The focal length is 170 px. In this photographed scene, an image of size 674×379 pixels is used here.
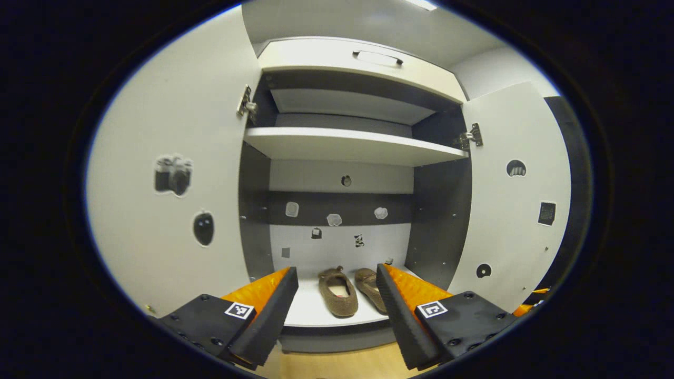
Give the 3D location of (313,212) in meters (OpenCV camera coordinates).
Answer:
(-0.068, 0.072, 0.498)

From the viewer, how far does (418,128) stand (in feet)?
1.659

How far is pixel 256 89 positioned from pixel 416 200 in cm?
58.2

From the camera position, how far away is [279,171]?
477mm

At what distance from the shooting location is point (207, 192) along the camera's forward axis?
6.15 inches

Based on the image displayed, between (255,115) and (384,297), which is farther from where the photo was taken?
(255,115)

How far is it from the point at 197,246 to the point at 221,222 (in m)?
0.065

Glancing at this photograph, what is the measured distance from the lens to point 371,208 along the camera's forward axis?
0.528 m

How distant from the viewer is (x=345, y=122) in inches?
20.18

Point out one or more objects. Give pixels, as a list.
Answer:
- shoe cabinet (347,145)

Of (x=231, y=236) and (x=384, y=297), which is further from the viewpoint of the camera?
(x=231, y=236)

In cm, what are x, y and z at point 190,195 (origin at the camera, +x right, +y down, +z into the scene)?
(-14.7, 0.5, 12.4)

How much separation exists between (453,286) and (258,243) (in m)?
0.530

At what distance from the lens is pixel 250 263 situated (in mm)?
280

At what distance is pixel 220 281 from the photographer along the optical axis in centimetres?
15.1

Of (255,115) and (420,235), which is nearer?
(255,115)

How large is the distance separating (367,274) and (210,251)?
0.412 meters

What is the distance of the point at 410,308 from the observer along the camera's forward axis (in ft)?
0.231
